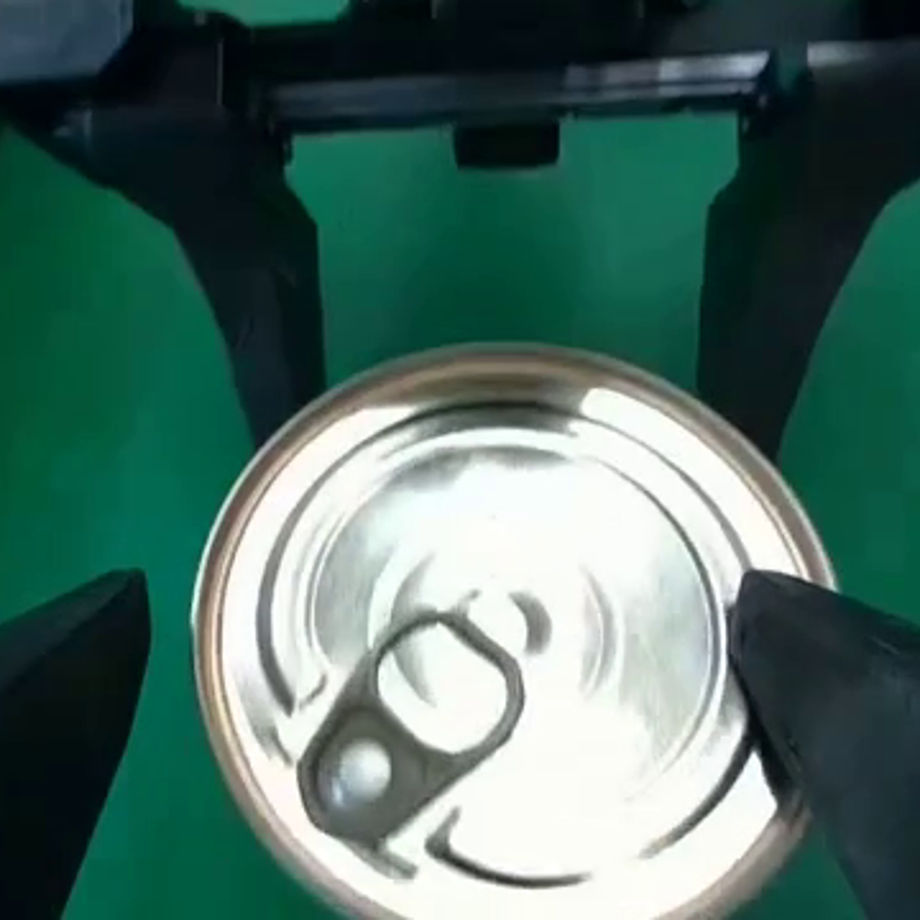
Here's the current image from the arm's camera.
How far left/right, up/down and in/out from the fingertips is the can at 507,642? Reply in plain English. Approximately 0.7 centimeters to the right, 0.4 centimeters down and 0.0 centimeters back.
